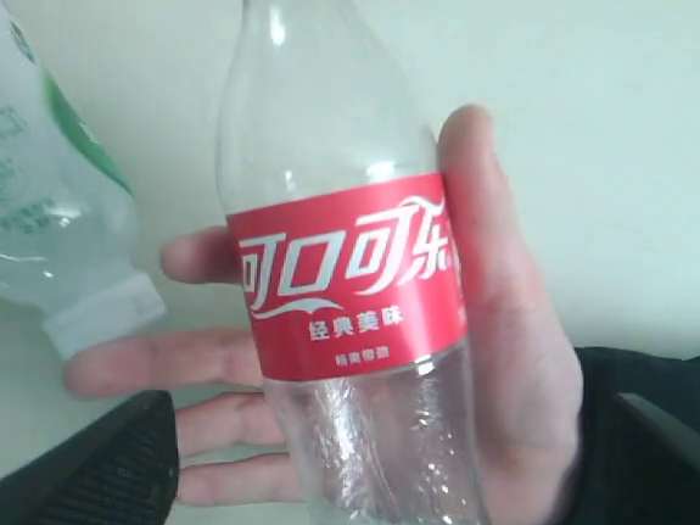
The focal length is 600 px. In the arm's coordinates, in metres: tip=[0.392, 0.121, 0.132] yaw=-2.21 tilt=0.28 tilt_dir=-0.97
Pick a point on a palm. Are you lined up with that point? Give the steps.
Palm: at (526, 366)
Spot straight below the gripper: (378, 387)
Gap right in the picture ≈ 0.049 m
Gap up in the picture ≈ -0.002 m
Picture right, in the arm's axes = (cos(yaw), sin(yaw)) = (cos(-2.21), sin(-2.21)) = (-0.597, -0.803)
Picture up, in the arm's axes = (-sin(yaw), cos(yaw)) = (0.803, -0.597)
Move = gap right × picture right + gap up × picture up = 0.049 × (-0.597, -0.803) + (-0.002) × (0.803, -0.597) = (-0.031, -0.038) m
New position = tip + move = (0.392, 0.121) + (-0.031, -0.038) = (0.361, 0.083) m
Length of the move = √((-0.031)² + (-0.038)²) = 0.049 m
Lined up (within 0.02 m)? 0.049 ≥ 0.02, so no
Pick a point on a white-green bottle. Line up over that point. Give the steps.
White-green bottle: at (68, 219)
Spot straight below the gripper: (378, 387)
Gap right in the picture ≈ -0.102 m
Gap up in the picture ≈ 0.040 m
Picture right, in the arm's axes = (cos(yaw), sin(yaw)) = (cos(-2.21), sin(-2.21)) = (-0.597, -0.803)
Picture up, in the arm's axes = (-sin(yaw), cos(yaw)) = (0.803, -0.597)
Move = gap right × picture right + gap up × picture up = -0.102 × (-0.597, -0.803) + 0.040 × (0.803, -0.597) = (0.093, 0.058) m
New position = tip + move = (0.392, 0.121) + (0.093, 0.058) = (0.485, 0.179) m
Length of the move = √(0.093² + 0.058²) = 0.110 m
Lined up to begin with (within 0.02 m)? 0.110 ≥ 0.02, so no
